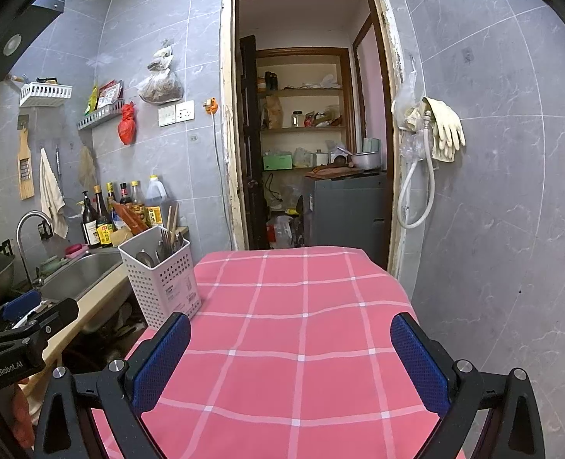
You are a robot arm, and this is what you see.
Question: Out of the caddy located at 163,276 and the surface at 451,107, which is closer in?
[a] the surface at 451,107
[b] the caddy located at 163,276
Answer: b

Question: Out of the surface at 282,113 and the surface at 397,113, which is closer in?
[a] the surface at 282,113
[b] the surface at 397,113
Answer: b

Question: What's the distance from my viewpoint to the surface at 138,151?
[a] 17.1 inches
[b] 35.7 inches
Answer: b

Question: If I'm looking through this camera, how far away is the surface at 424,201?
[a] 35.0 inches
[b] 58.5 inches
Answer: a

